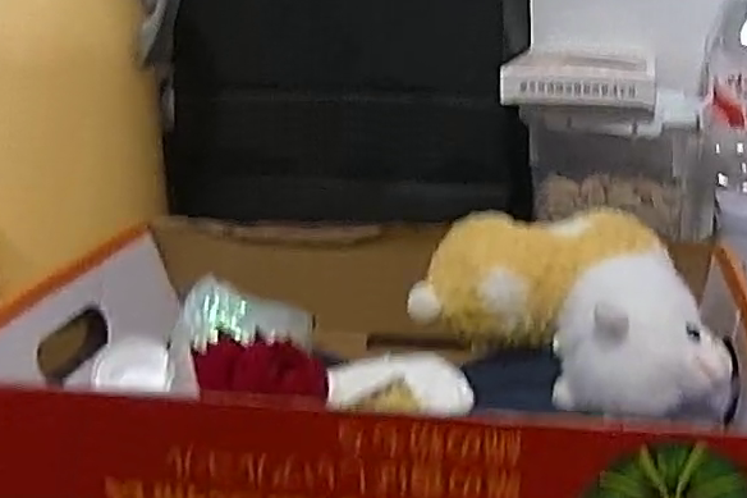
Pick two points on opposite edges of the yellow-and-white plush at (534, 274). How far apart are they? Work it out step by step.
Physical size ≈ 5.0 cm
Edge pixels: (533, 224), (537, 344)
Size in pixels = √((537 - 533)² + (344 - 224)²) = 120 px
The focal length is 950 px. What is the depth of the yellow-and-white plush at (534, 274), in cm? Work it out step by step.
Distance = focal length × physical size / size in pixels = 950 × 5.0 / 120 = 39.6 cm
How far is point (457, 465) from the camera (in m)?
0.302
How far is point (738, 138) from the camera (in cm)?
64.1
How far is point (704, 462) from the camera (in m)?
0.286
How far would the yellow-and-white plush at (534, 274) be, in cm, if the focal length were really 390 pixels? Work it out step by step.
Distance = focal length × physical size / size in pixels = 390 × 5.0 / 120 = 16.2 cm
